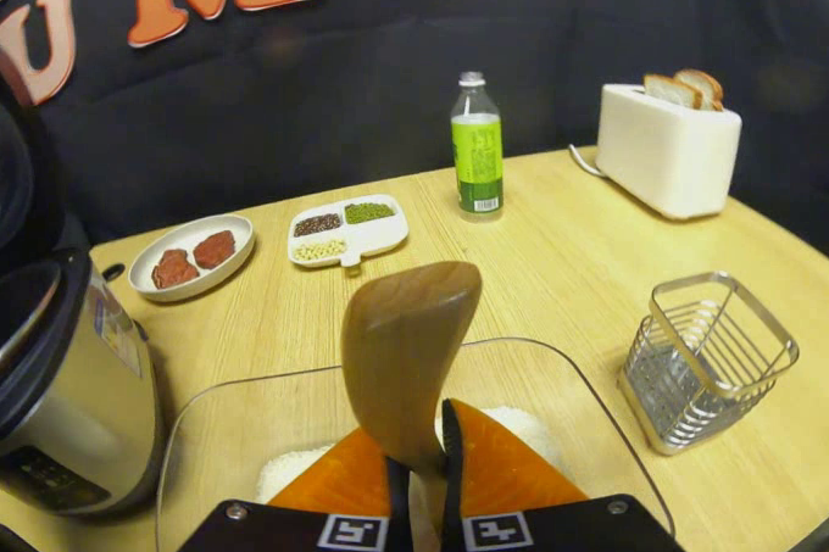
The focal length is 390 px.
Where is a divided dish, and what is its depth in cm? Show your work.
Location: (348, 232)
Edge pixels: (288, 247), (406, 220)
Span in pixels = √((406 - 288)² + (247 - 220)²) = 121 px
Physical span ≈ 16.0 cm
Distance from the camera = focal length × physical span / span in pixels = 390 × 16.0 / 121 = 51.6 cm
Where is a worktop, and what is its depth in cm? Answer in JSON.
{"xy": [566, 256], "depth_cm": 40.9}
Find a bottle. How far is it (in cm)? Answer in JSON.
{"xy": [477, 146], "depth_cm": 44.2}
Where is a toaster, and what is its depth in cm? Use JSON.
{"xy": [666, 146], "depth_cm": 39.7}
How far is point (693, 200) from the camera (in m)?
0.396
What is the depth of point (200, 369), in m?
0.320
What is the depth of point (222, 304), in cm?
41.6
